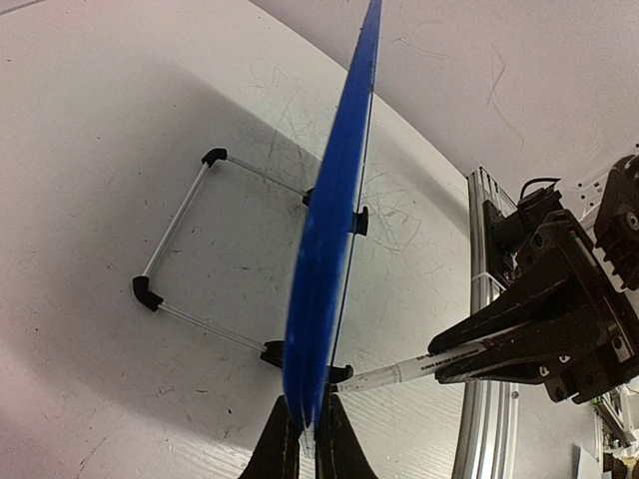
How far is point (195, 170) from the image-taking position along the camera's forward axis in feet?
0.94

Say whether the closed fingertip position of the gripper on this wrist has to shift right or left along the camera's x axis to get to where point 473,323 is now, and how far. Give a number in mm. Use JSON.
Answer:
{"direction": "right", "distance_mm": 79}

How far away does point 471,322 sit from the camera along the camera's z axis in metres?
0.15

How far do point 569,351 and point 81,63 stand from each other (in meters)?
0.45

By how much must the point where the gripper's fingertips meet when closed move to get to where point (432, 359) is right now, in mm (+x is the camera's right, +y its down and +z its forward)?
(57, 8, 52)

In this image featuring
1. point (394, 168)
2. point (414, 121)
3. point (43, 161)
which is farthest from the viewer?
point (414, 121)

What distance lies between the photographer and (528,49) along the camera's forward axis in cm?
46.1

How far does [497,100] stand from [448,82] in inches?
4.00

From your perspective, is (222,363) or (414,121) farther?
(414,121)

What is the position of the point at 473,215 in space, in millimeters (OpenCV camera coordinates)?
(293, -33, 565)

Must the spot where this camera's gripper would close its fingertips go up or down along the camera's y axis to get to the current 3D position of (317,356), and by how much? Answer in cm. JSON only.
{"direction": "up", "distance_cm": 2.9}

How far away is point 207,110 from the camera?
0.33 meters

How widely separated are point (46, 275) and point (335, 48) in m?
0.62

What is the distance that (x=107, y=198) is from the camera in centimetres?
22.6

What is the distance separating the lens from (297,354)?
0.06 m

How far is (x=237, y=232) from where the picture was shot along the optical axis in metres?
0.28

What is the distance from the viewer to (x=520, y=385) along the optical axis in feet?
1.28

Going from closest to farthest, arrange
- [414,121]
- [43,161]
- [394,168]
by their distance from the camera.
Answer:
[43,161] → [394,168] → [414,121]

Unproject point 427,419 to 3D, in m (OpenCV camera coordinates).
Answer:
(0.114, 0.182, 0.285)

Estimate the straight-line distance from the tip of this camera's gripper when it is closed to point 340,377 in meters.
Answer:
0.14

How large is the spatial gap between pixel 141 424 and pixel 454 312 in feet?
1.19

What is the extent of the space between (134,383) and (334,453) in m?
0.17

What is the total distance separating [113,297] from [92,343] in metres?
0.04

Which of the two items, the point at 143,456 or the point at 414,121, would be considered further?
the point at 414,121

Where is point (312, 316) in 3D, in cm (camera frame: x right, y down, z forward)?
(0.0, 1.4, 5.7)

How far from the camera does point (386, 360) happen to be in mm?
296

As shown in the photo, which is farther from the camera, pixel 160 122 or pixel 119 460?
pixel 160 122
